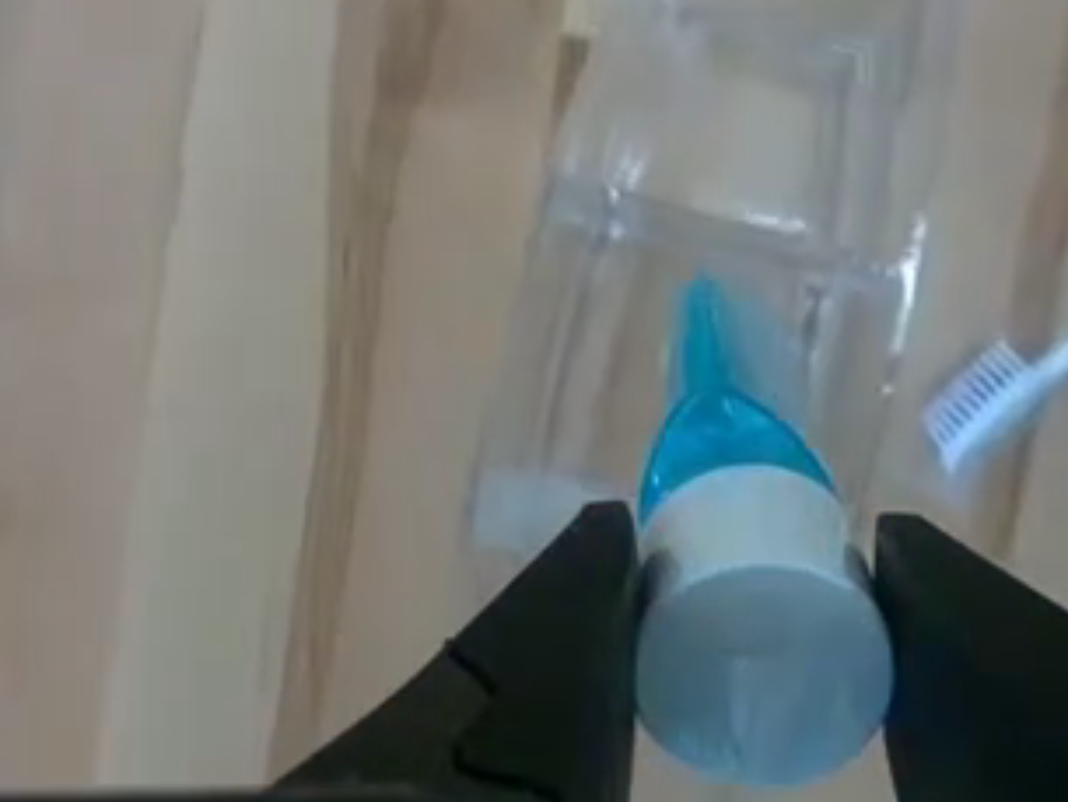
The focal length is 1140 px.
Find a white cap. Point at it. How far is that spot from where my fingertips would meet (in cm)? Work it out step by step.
Where the fingertips would meet: at (752, 562), depth ≈ 11.0 cm
White cap: at (765, 660), depth ≈ 8.8 cm
Ahead = object depth - fingertip depth = 8.8 - 11.0 = -2.2 cm
Right of the fingertips ≈ -0.1 cm
Down from the fingertips ≈ 0.4 cm
Distance = sqrt(ahead^2 + right^2 + down^2) = sqrt((-2.2)^2 + (-0.1)^2 + 0.4^2) = 2.2 cm
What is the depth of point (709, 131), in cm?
24.6
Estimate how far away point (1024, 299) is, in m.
0.25
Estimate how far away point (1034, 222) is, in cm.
24.5
